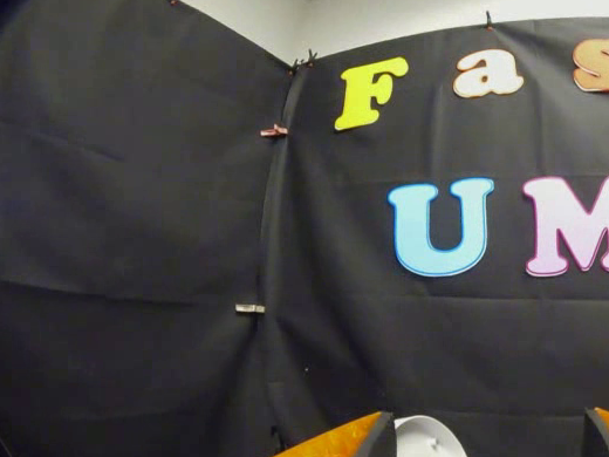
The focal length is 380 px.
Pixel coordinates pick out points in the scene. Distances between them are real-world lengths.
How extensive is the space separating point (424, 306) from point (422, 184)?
1.364 ft

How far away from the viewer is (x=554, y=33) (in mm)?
1080

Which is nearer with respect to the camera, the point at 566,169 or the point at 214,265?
the point at 566,169

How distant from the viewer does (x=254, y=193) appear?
1.345 meters

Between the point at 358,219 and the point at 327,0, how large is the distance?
255.7 cm

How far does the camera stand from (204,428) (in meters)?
0.970

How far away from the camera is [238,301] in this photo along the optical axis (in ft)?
3.820

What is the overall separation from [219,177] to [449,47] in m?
1.030

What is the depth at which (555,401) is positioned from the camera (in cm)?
68.6

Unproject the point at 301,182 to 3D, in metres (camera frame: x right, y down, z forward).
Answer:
(-0.017, -0.178, 1.327)

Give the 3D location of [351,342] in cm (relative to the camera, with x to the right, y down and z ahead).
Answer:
(11.8, 36.5, 104.5)

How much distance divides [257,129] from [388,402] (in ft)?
3.805

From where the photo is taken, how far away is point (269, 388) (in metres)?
1.135

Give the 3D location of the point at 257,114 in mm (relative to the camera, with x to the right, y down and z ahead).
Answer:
(-225, -499, 1472)

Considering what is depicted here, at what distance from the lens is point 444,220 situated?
1.004 m

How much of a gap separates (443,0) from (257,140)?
1.452 meters

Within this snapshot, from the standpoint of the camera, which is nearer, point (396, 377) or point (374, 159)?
point (396, 377)

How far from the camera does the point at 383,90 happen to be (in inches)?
54.18

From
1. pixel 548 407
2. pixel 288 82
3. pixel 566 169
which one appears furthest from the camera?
pixel 288 82

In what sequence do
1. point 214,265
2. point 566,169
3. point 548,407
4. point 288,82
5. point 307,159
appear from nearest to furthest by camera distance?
point 548,407 → point 566,169 → point 214,265 → point 307,159 → point 288,82

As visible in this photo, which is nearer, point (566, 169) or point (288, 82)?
point (566, 169)

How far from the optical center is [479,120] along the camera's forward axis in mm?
1105

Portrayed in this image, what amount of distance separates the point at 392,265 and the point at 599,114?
844 mm
